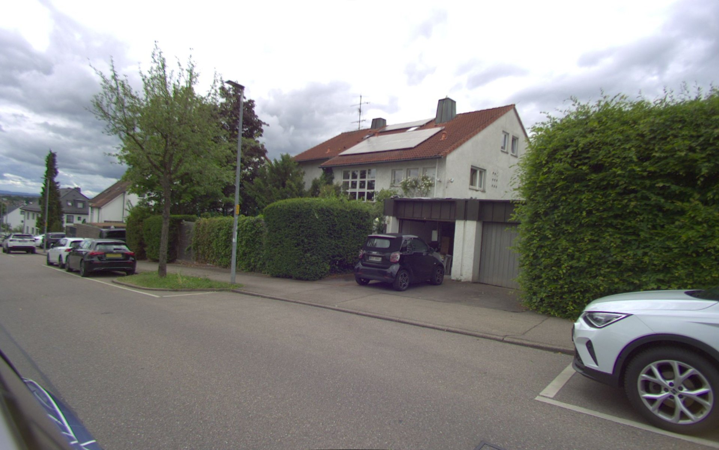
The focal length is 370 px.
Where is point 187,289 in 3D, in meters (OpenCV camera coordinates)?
(-4.85, 1.87, 10.92)

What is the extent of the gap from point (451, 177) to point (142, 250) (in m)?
18.5

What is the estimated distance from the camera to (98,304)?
8490mm

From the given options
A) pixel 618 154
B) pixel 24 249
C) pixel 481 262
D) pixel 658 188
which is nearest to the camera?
pixel 658 188

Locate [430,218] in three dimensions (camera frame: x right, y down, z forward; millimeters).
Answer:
(2847, -210, 13897)

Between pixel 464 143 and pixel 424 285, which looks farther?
pixel 464 143

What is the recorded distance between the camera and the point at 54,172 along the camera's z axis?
53.3 m

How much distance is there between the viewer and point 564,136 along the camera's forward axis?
7.55 metres

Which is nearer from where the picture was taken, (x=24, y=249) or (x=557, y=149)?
(x=557, y=149)

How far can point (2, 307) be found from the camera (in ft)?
27.2

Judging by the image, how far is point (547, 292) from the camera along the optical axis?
24.4ft

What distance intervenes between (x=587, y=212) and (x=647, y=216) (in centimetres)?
98

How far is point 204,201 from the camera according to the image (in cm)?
2466

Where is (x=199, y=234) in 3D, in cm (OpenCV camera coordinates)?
(-765, 51, 1853)

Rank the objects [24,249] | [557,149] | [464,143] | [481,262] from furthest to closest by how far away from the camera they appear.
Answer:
[24,249]
[464,143]
[481,262]
[557,149]

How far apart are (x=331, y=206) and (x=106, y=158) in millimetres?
8025

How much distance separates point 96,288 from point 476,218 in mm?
12356

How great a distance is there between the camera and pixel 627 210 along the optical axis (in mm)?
6575

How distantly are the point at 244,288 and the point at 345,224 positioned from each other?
3.84 m

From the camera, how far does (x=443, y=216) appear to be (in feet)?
44.3

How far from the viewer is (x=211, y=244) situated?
1770 cm

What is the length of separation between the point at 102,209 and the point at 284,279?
48680mm

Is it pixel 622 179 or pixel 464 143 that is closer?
pixel 622 179
